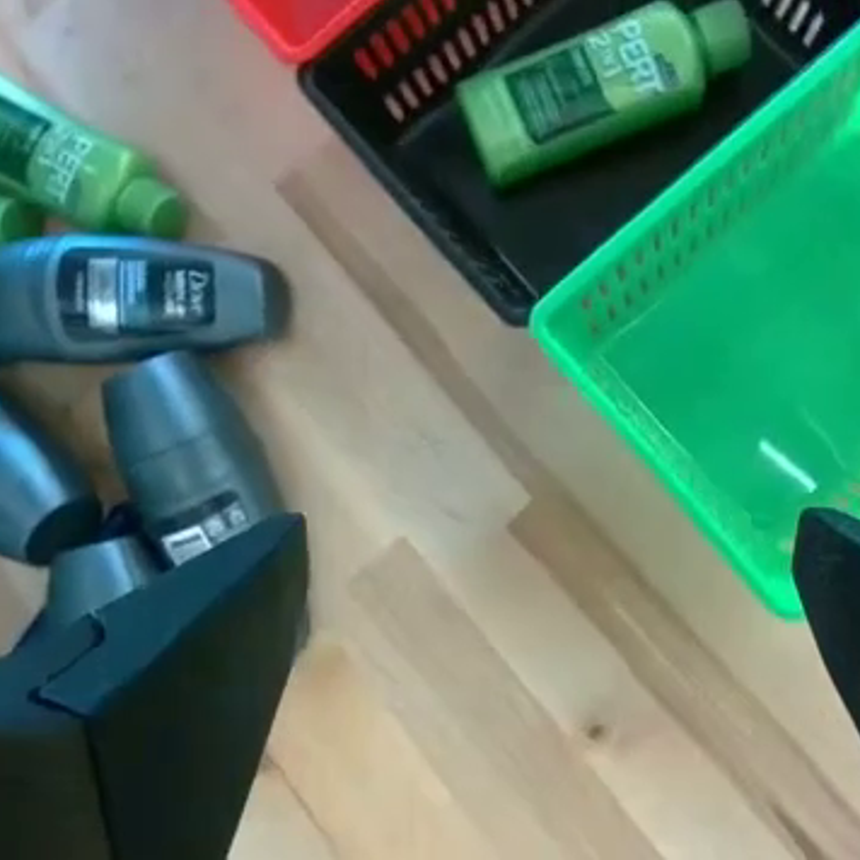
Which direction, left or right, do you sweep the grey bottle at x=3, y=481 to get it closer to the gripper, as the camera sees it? right
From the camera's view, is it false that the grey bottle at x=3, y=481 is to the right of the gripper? yes
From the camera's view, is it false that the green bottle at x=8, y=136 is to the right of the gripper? yes
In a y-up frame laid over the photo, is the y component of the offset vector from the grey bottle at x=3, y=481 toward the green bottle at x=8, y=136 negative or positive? positive
